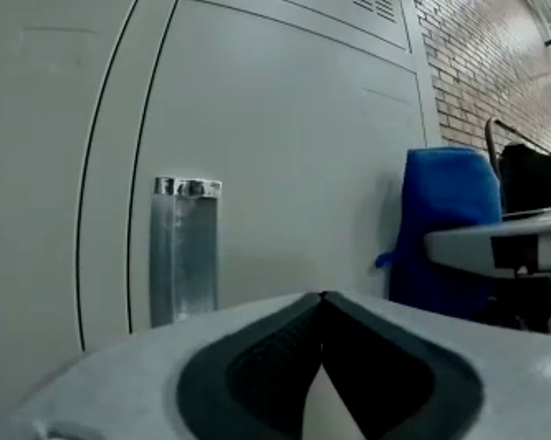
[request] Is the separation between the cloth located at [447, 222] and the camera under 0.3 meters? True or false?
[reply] True
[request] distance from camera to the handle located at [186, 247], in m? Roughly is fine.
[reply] 0.16
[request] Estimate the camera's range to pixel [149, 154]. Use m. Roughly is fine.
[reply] 0.16
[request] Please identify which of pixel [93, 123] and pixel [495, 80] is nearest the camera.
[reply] pixel [93, 123]
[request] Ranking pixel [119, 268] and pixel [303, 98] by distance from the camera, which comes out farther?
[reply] pixel [303, 98]
